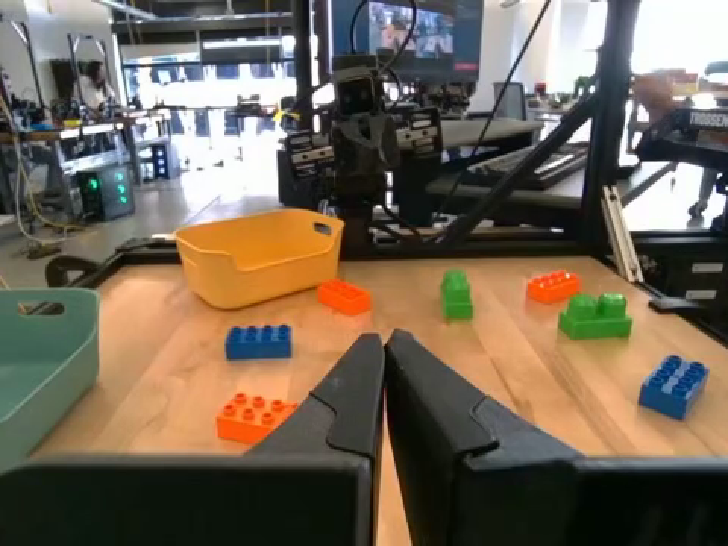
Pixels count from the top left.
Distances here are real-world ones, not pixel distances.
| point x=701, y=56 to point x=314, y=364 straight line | 448.1 centimeters |
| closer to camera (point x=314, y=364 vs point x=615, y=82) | point x=314, y=364 |
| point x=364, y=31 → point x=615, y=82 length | 66.2 centimeters |
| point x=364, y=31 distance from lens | 115.6 centimeters |
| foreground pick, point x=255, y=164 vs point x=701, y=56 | point x=701, y=56 |
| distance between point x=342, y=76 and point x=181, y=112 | 509.1 centimeters |
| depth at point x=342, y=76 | 56.9 centimeters |
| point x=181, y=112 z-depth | 506.5 centimeters |
